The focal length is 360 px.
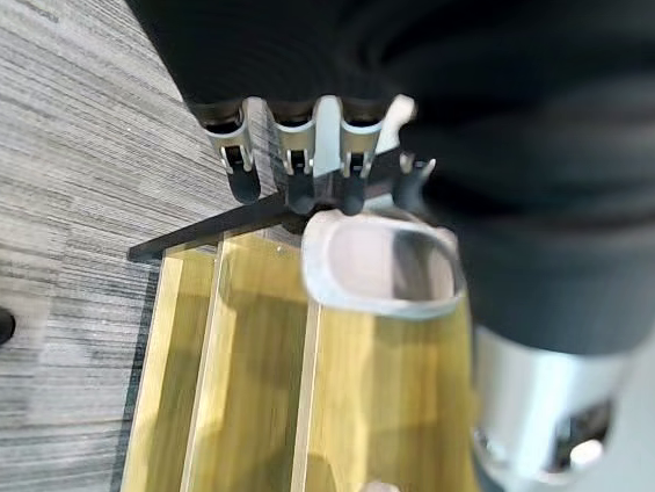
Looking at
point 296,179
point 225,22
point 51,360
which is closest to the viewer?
point 225,22

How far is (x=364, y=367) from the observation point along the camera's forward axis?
14.00 inches

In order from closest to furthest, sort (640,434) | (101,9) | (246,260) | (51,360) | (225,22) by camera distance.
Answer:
(225,22) < (640,434) < (246,260) < (51,360) < (101,9)

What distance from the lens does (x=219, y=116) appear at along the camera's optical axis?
122 mm

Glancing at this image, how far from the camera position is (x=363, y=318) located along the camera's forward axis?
360 millimetres

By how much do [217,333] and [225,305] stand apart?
0.110 ft

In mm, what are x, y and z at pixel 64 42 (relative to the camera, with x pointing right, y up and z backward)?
(-415, 322, -614)

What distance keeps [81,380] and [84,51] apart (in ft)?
1.72

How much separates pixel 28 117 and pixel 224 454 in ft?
1.83

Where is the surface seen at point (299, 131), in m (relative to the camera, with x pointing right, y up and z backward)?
(-0.011, 0.047, -0.152)

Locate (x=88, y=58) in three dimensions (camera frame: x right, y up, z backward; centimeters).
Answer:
(-39.0, 30.6, -63.5)

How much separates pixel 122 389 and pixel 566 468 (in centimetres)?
69.1

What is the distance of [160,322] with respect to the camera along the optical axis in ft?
1.87

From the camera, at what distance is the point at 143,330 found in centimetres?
64.1

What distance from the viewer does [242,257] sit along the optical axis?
46.2 cm

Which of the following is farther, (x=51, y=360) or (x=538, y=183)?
(x=51, y=360)

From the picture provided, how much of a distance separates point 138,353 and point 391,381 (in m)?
0.46

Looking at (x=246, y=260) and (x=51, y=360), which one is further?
(x=51, y=360)

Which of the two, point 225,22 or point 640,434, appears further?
point 640,434

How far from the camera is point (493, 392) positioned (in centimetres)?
6.5

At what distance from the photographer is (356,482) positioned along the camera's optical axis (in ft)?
1.08

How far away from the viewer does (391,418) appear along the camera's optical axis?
1.235ft

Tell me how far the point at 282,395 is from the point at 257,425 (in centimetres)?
4.7
